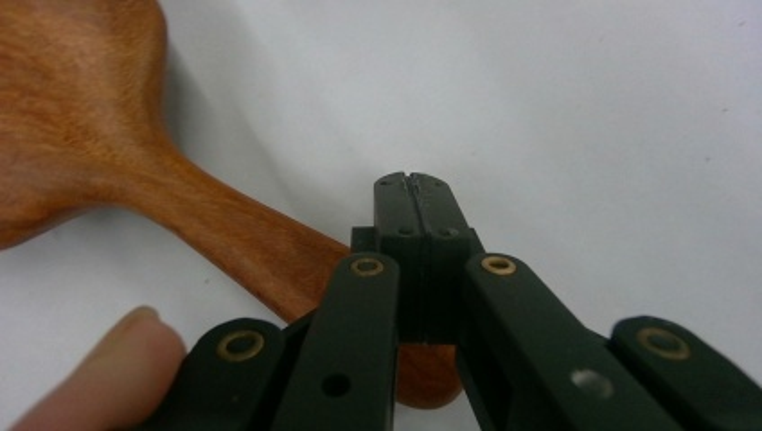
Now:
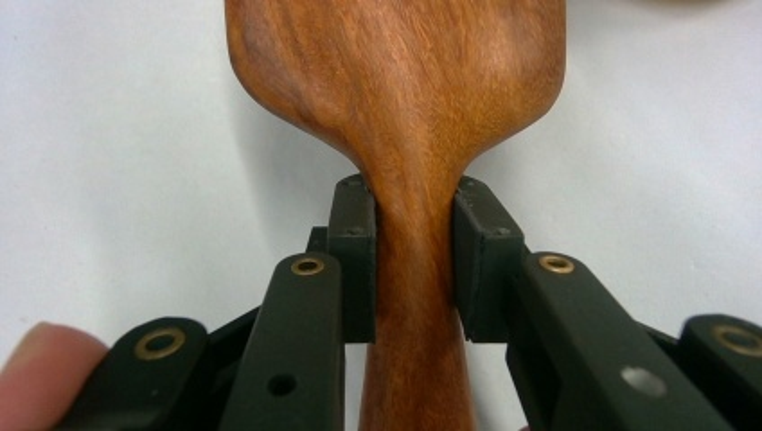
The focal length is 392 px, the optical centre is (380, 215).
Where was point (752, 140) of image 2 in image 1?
[457, 50]
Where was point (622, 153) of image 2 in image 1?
[324, 87]
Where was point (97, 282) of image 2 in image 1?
out of view
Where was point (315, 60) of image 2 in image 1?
out of view
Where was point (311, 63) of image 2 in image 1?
out of view
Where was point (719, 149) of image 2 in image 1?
[424, 65]
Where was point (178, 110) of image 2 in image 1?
out of view
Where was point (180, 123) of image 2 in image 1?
out of view
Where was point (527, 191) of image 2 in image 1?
[226, 147]
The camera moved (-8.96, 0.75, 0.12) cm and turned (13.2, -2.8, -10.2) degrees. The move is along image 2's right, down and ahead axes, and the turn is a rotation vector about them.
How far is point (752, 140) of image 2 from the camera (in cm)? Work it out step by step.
Match in image 1: (457, 50)
Lens distortion: small
Without the rotation = (457, 50) rotated by (-13.2, 2.8, 10.2) degrees = (491, 163)
Shift in x = 491 - 752 = -261 px
Pixels from centre = 491 - 380 = 111 px
Depth = (focal length · move right - pixels from centre · move ahead) / shift = (392 · (-8.96) - 111 · 0.12) / (-261) = (-3512.32 - 13.32) / (-261) = -3525.64 / (-261) = 13.5 cm
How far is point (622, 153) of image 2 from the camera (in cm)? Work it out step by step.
Match in image 1: (324, 87)
Lens distortion: small
Without the rotation = (324, 87) rotated by (-13.2, 2.8, 10.2) degrees = (360, 176)
Shift in x = 360 - 622 = -262 px
Pixels from centre = 360 - 380 = -20 px
Depth = (focal length · move right - pixels from centre · move ahead) / shift = (392 · (-8.96) - (-20) · 0.12) / (-262) = (-3512.32 - (-2.4)) / (-262) = -3509.92 / (-262) = 13.4 cm
